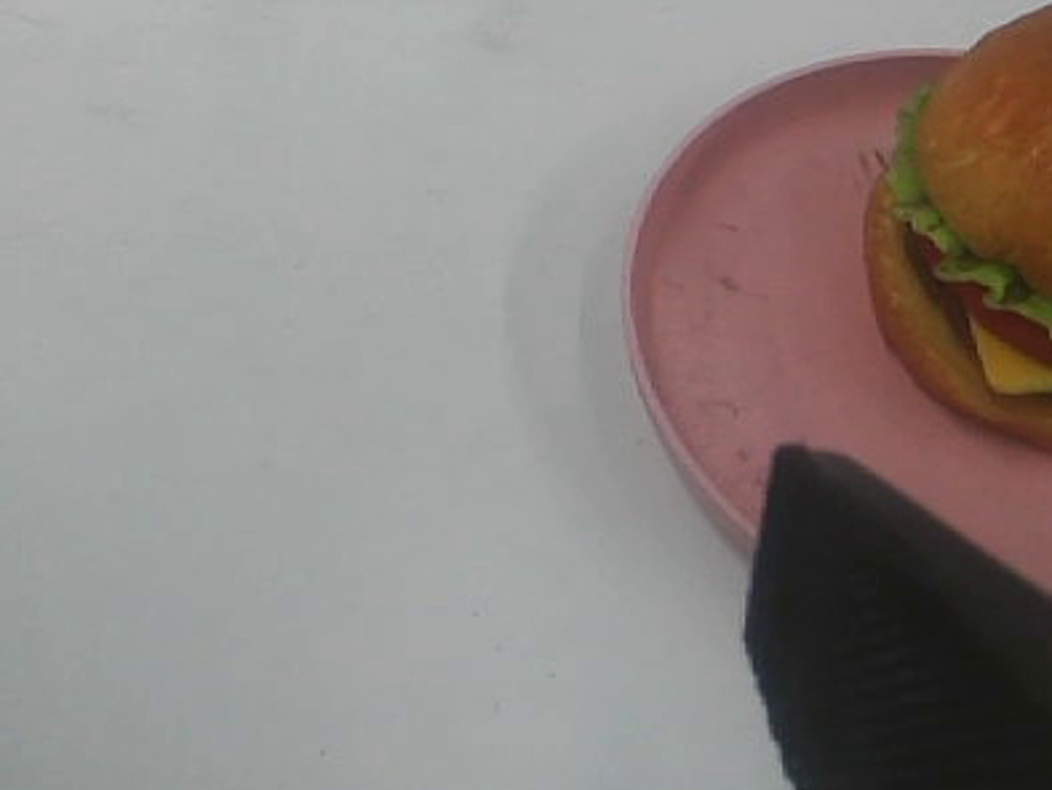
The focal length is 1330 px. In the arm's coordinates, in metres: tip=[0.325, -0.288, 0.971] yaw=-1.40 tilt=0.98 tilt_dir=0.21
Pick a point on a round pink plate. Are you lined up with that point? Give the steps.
Round pink plate: at (764, 284)
Going straight down, the gripper lands: below the image
Offset right in the image ≈ 0.116 m
Offset up in the image ≈ 0.173 m
Image right, in the arm's axes = (cos(yaw), sin(yaw)) = (cos(-1.40), sin(-1.40)) = (0.170, -0.985)
Image up, in the arm's axes = (-sin(yaw), cos(yaw)) = (0.985, 0.170)
Move = offset right × image right + offset up × image up = 0.116 × (0.170, -0.985) + 0.173 × (0.985, 0.170) = (0.190, -0.085) m
Target = tip + move = (0.325, -0.288) + (0.190, -0.085) = (0.515, -0.373) m
Length of the move = √(0.190² + (-0.085)²) = 0.208 m
Lined up (within 0.02 m)? 0.208 ≥ 0.02, so no
